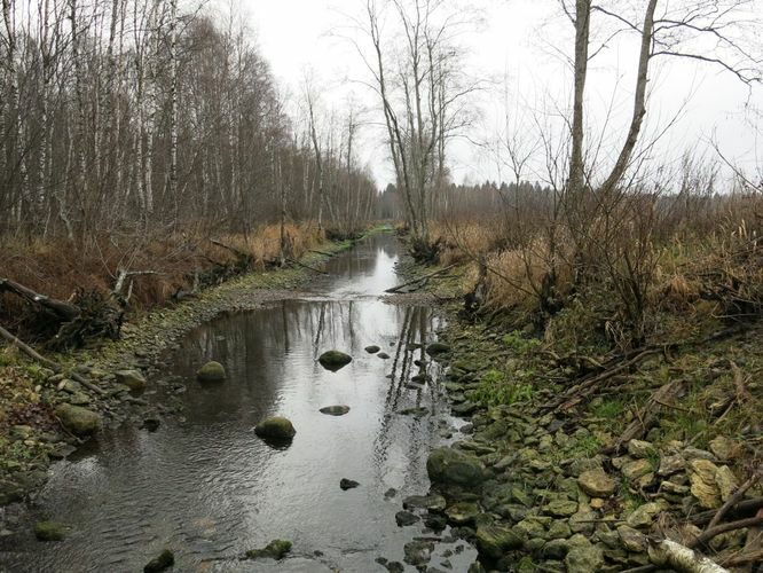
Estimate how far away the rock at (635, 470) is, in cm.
418.0
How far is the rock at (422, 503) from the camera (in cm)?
462.9
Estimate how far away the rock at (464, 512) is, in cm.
442.6
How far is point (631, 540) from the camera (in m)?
3.439
